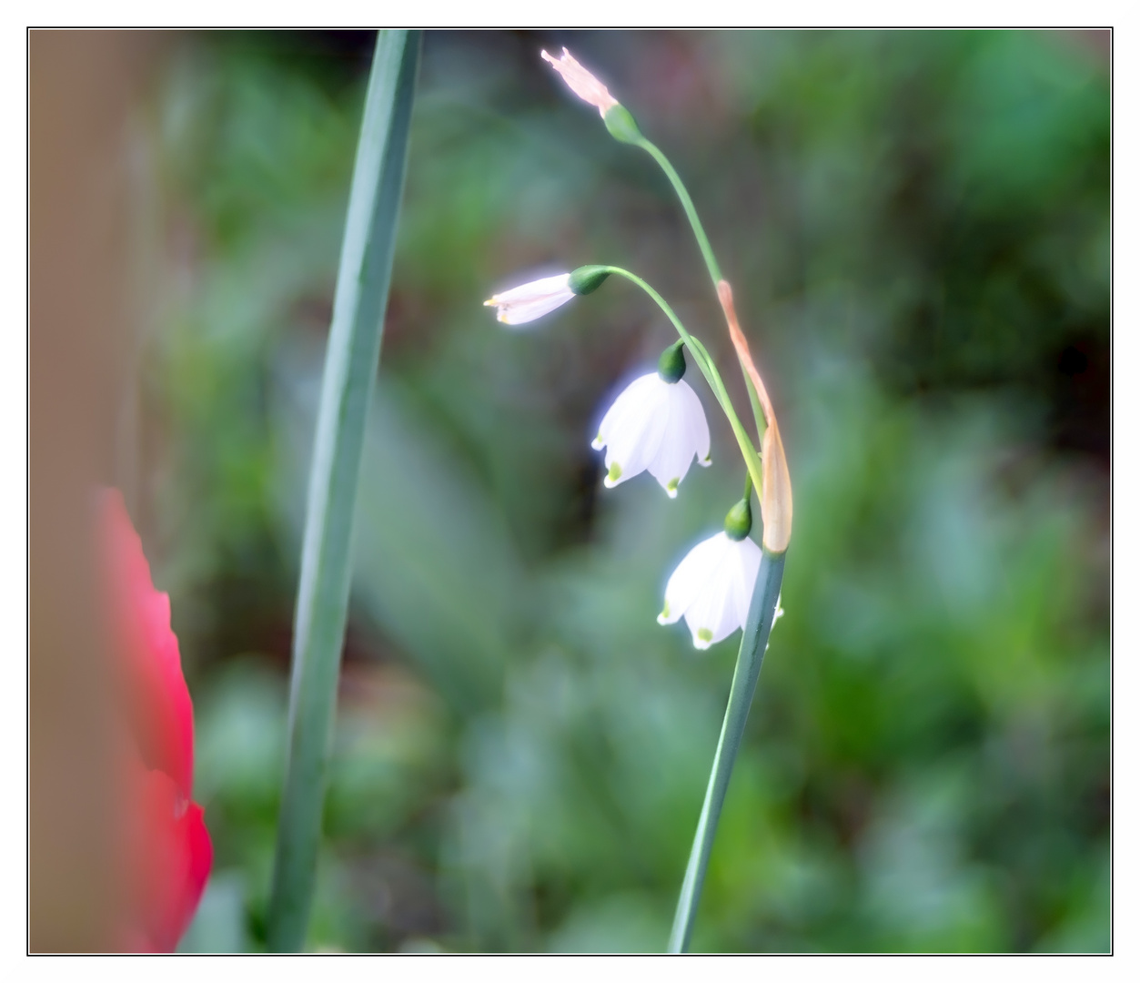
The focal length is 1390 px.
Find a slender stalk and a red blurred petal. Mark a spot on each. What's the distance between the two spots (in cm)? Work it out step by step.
Slender stalk: pixel (337, 476), depth ≈ 21.6 cm
Red blurred petal: pixel (147, 648), depth ≈ 23.5 cm
Difference across the image ≈ 4.5 cm
Depth difference = 23.5 - 21.6 = 1.9 cm
Total distance = sqrt(difference across the image^2 + depth difference^2) = sqrt(4.5^2 + 1.9^2) = 4.9 cm
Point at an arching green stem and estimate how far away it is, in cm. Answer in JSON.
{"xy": [706, 253], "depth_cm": 17.3}
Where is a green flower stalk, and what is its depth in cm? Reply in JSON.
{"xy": [665, 451], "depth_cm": 19.7}
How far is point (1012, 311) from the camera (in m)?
0.26
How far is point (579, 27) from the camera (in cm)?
24.7
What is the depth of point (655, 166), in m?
0.27
